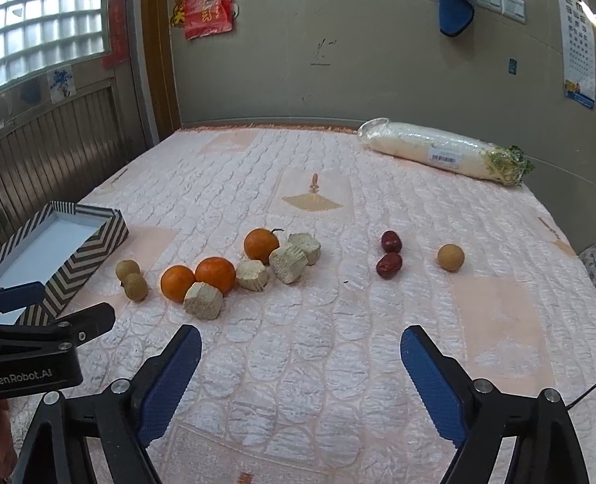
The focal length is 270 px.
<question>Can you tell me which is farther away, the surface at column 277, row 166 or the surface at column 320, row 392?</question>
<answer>the surface at column 277, row 166</answer>
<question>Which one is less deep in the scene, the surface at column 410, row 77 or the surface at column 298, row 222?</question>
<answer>the surface at column 298, row 222</answer>
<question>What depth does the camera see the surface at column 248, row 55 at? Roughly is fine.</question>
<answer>roughly 650mm</answer>
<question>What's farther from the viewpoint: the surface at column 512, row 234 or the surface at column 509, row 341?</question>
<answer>the surface at column 512, row 234</answer>
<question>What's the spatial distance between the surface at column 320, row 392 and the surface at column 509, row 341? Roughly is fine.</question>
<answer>roughly 168mm</answer>
